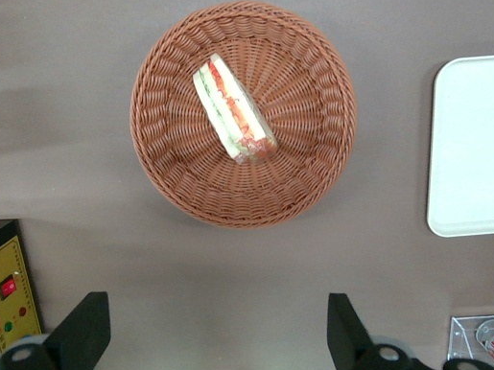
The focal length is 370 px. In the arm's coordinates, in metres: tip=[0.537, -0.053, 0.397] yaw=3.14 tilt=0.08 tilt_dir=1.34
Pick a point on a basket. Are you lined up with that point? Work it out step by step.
Basket: at (294, 74)
Where the gripper would land: (244, 149)
Error right in the image ≈ 0.070 m
Error up in the image ≈ 0.106 m
Image right, in the arm's axes = (cos(yaw), sin(yaw)) = (cos(3.14), sin(3.14)) = (-1.000, 0.002)
Image up, in the arm's axes = (-sin(yaw), cos(yaw)) = (-0.002, -1.000)
Move = error right * image right + error up * image up = 0.070 * (-1.000, 0.002) + 0.106 * (-0.002, -1.000) = (-0.070, -0.106) m
New position = tip + move = (0.537, -0.053) + (-0.070, -0.106) = (0.467, -0.159) m
Distance to move = sqrt((-0.070)^2 + (-0.106)^2) = 0.127 m
Lined up (within 0.02 m)? 0.127 >= 0.02, so no
